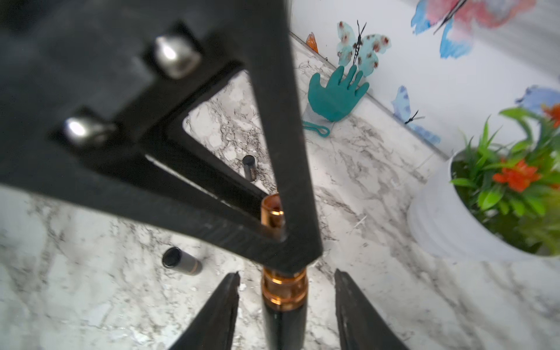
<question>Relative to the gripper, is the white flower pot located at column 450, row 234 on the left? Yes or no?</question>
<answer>No</answer>
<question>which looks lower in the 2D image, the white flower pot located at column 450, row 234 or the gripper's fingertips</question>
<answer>The gripper's fingertips</answer>
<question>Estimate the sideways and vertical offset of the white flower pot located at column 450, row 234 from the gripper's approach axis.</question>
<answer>Right 20.0 cm / down 7.7 cm</answer>
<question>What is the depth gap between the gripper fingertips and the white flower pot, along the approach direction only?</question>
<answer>About 11.9 cm</answer>
